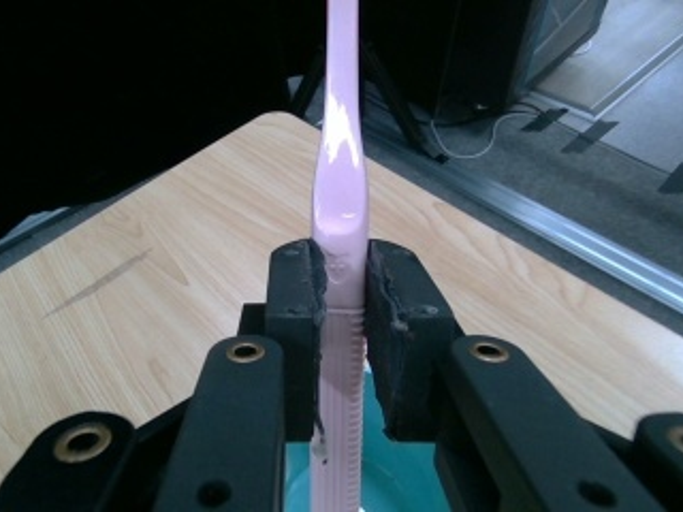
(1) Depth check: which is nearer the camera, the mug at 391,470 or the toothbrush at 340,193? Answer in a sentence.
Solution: Measured from the camera, the closer of the mug at 391,470 and the toothbrush at 340,193 is the toothbrush.
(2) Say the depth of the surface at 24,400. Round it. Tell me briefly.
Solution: The depth of the surface at 24,400 is 29 cm.
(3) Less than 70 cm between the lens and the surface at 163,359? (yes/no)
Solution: Yes
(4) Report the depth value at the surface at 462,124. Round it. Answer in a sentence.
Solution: The camera is separated from the surface at 462,124 by 148 cm.
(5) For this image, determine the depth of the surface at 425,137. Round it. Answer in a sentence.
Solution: Measured from the camera, the surface at 425,137 is 146 cm away.
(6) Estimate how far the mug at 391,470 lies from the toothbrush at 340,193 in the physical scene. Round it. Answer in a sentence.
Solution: A string stretched from the toothbrush at 340,193 to the mug at 391,470 would measure 21 cm.
